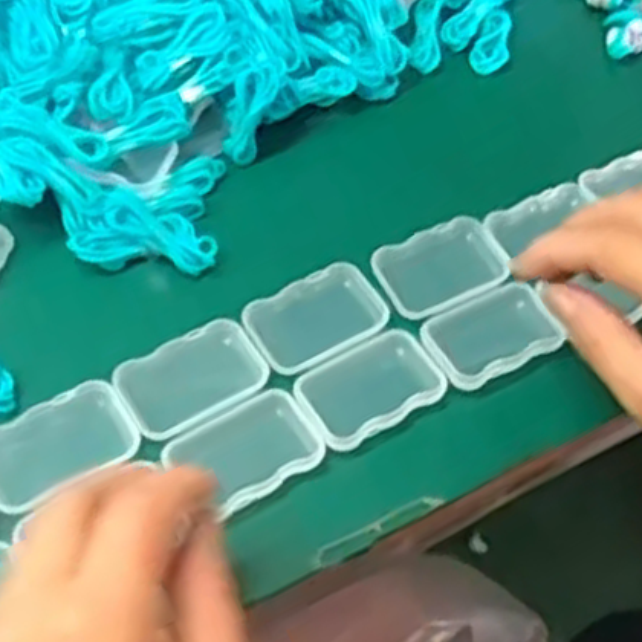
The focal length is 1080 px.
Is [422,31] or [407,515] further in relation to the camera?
[422,31]

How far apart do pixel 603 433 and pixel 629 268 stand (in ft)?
0.31

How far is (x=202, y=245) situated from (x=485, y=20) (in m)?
0.21

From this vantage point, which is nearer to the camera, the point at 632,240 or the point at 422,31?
the point at 632,240

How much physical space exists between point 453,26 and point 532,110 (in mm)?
62

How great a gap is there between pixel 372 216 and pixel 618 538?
71.3 cm

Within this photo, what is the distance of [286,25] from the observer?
507 millimetres

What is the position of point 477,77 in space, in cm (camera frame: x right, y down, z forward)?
(8.2, -12.7, 55.4)

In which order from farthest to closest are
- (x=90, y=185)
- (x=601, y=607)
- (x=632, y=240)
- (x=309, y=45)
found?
(x=601, y=607), (x=309, y=45), (x=90, y=185), (x=632, y=240)

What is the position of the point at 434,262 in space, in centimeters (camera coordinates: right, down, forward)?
(5.0, -2.6, 47.0)

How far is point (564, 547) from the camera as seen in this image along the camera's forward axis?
1.17 m

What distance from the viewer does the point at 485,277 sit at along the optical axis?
1.539 feet

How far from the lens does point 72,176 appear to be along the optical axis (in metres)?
0.46

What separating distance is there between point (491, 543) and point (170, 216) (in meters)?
0.81

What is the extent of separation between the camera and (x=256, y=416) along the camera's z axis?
418 mm

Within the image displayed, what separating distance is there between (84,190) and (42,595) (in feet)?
0.69

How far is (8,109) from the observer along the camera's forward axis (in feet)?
1.52

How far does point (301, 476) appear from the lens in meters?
0.41

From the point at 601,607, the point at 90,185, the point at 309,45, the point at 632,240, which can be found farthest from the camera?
the point at 601,607

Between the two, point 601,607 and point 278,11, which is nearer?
point 278,11

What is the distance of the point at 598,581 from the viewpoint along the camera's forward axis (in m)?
1.16

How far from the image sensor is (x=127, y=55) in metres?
0.48

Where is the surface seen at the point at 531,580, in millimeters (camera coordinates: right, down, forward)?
(228, 279, 1185)
